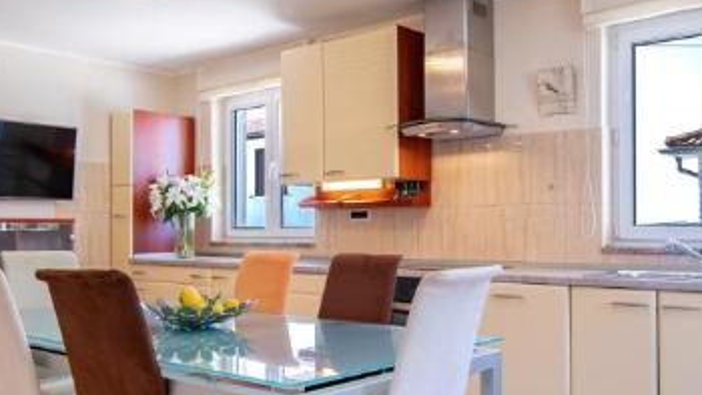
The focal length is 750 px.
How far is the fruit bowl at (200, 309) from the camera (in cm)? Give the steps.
Opposite edges: (151, 308), (249, 308)
True size ≈ 31.4 cm
Size in the image = 249 − 151 = 98 px
Distance from the camera = focal length × true size ÷ size in the image = 750 × 31.4 ÷ 98 = 240.3 cm
